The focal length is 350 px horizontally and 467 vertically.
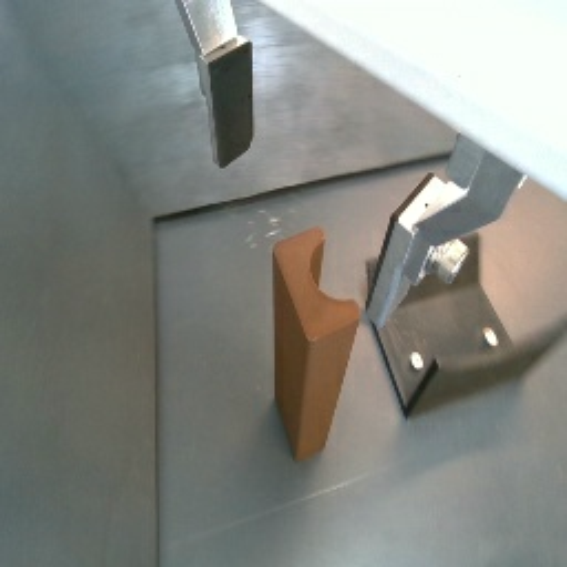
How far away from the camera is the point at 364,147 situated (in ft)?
1.375

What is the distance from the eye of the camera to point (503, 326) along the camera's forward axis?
0.329 m

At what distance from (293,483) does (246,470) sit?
0.038 m

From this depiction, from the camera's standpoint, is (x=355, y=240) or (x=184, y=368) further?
(x=355, y=240)

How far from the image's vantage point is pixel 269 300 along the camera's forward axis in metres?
0.351

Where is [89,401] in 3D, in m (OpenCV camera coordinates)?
(-0.136, 0.063, 0.250)

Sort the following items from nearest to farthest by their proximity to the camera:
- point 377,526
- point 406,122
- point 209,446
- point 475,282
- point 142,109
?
point 377,526
point 209,446
point 475,282
point 142,109
point 406,122

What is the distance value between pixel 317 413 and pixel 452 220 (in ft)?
0.486

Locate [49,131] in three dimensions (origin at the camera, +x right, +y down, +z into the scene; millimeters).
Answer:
(-213, -109, 322)

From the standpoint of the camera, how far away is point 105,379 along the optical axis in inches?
10.48

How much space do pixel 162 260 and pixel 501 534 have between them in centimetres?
35.2

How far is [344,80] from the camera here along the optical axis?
0.408m

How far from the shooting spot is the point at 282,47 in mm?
393

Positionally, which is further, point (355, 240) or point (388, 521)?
point (355, 240)

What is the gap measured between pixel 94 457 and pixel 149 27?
1.071ft

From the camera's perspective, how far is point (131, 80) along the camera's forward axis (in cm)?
37.3

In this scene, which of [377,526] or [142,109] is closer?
[377,526]

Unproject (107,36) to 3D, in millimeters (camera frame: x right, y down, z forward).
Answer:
(-180, -199, 365)

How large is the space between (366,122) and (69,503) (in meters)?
0.400

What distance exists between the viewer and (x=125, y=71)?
0.371m

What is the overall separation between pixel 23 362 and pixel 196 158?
23.2cm

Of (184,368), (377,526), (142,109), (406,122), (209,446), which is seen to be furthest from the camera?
(406,122)

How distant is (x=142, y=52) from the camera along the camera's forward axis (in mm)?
372
